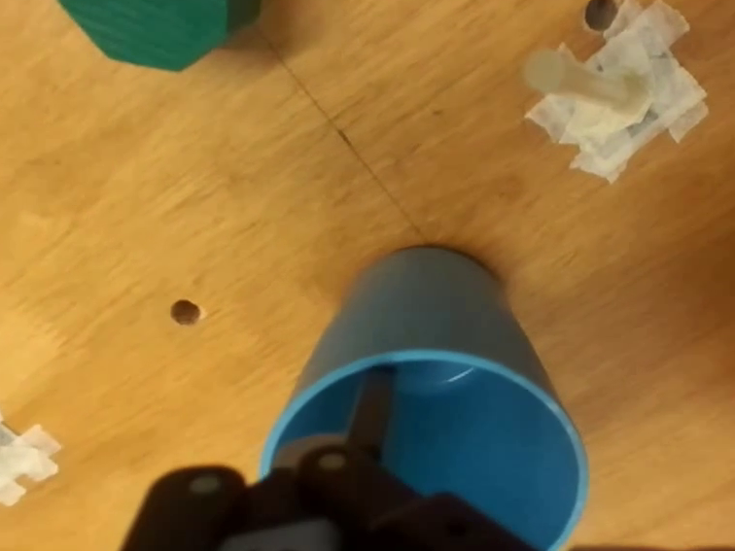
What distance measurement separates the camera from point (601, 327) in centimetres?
23.8

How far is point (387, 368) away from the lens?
6.01 inches

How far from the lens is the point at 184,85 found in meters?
0.215

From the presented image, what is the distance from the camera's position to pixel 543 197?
0.220 metres

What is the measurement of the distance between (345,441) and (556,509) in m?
0.079

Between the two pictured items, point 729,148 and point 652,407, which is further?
point 652,407

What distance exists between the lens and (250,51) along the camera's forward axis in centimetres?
20.9

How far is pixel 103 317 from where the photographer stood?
250mm

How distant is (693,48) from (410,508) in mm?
166

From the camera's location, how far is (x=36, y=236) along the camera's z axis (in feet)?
0.784

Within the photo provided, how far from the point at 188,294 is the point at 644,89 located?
0.515 ft

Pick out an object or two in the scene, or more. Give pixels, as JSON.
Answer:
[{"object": "stick", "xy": [591, 85]}]

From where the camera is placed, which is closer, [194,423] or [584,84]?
[584,84]

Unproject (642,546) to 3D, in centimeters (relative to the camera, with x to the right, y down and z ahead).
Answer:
(11.4, 11.3, 28.0)

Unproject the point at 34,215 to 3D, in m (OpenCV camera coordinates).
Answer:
(-0.102, -0.018, 0.236)

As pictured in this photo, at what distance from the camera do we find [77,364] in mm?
260

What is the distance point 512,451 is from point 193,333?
0.116 m

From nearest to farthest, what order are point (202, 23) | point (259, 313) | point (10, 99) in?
point (202, 23) → point (10, 99) → point (259, 313)
